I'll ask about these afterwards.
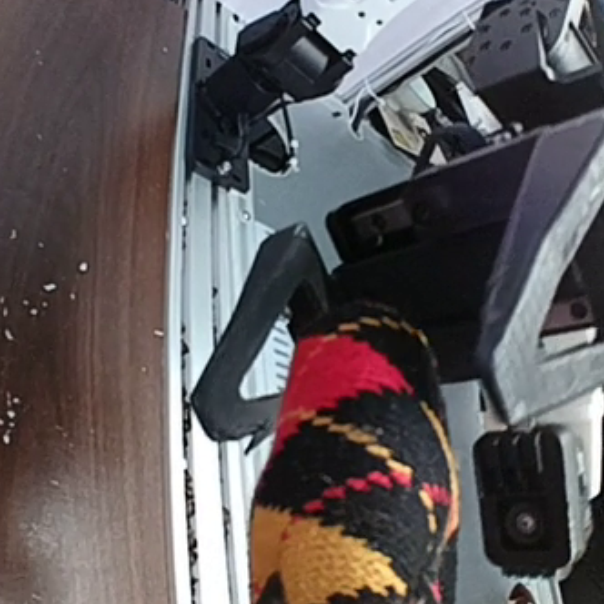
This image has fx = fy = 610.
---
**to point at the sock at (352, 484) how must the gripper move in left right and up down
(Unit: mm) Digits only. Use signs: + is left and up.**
(-1, +25)

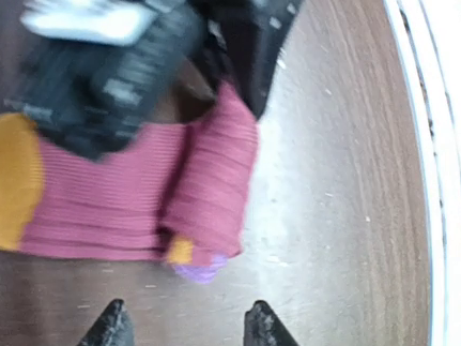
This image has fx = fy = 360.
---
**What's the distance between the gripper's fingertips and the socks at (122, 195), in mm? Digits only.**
90

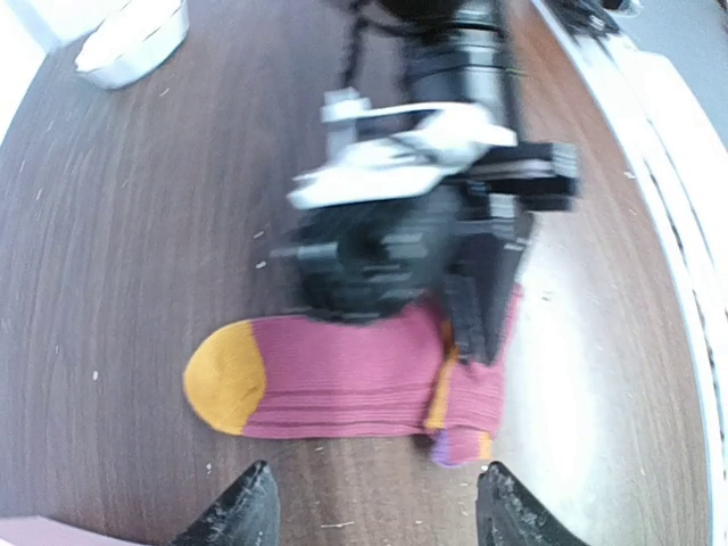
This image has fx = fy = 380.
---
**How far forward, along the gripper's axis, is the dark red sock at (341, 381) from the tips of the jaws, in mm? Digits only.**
100

